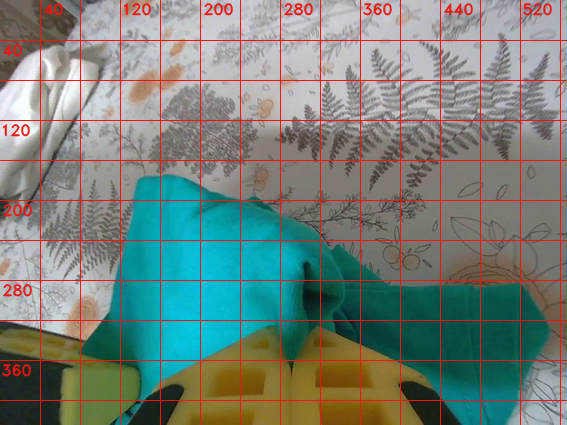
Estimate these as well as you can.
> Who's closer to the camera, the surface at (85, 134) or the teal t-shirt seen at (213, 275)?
teal t-shirt seen at (213, 275)
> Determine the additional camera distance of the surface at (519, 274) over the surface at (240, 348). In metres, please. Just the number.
0.071
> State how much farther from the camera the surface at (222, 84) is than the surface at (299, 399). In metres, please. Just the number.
0.239
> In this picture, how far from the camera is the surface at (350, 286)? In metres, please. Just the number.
0.165
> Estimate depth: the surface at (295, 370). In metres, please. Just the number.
0.068
